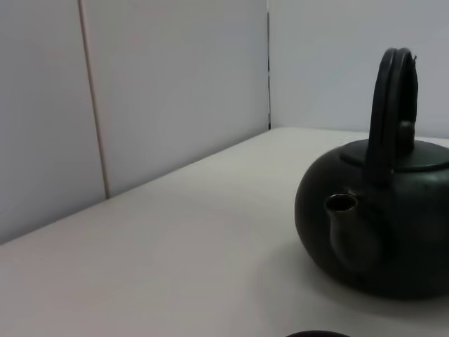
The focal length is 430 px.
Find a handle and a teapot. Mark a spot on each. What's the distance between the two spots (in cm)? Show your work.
Handle: at (393, 114), depth ~ 24.8 cm
Teapot: at (372, 203), depth ~ 24.8 cm
Offset across the image ~ 5.3 cm
Depth offset = 24.8 - 24.8 = 0.0 cm
Straight-line distance = sqrt(offset across the image**2 + depth offset**2) = sqrt(5.3**2 + 0.0**2) = 5.3 cm
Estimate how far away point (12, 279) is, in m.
0.333
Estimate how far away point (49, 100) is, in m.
0.411
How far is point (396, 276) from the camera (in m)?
0.253
